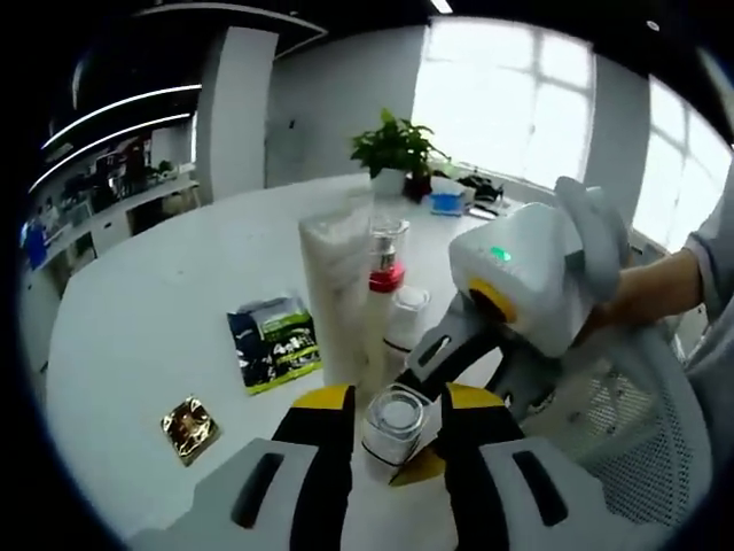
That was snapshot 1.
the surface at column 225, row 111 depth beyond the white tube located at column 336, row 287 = 1.43 m
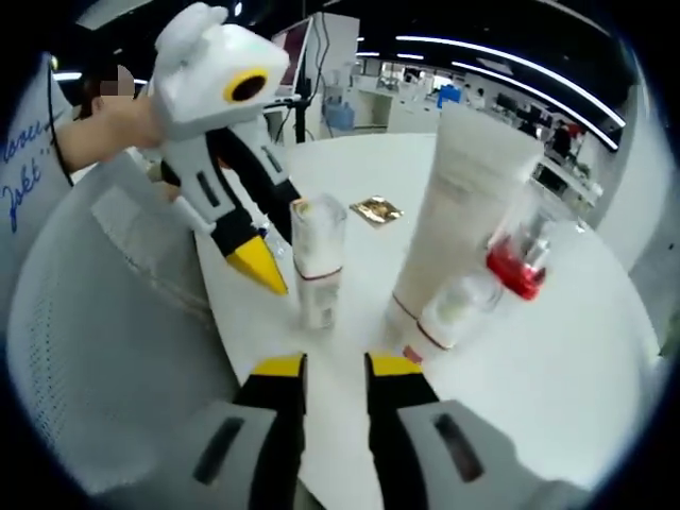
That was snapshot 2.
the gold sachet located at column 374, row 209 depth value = 0.34 m
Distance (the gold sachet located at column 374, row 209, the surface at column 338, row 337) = 0.21 m
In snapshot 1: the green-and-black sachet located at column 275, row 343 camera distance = 0.27 m
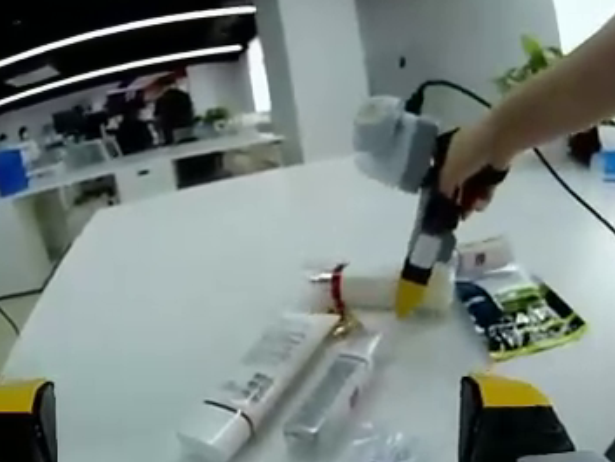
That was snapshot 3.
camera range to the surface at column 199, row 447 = 0.21 m
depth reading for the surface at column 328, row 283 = 0.43 m
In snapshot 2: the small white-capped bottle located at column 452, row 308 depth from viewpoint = 0.10 m
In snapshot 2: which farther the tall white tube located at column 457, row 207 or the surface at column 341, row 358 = the surface at column 341, row 358
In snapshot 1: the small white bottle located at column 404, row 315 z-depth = 0.17 m
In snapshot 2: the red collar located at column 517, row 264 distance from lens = 0.08 m
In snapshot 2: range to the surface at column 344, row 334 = 0.19 m
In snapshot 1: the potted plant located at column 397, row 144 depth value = 0.88 m
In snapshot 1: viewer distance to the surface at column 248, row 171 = 2.24 m
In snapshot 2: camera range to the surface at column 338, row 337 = 0.19 m
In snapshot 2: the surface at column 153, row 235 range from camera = 0.26 m
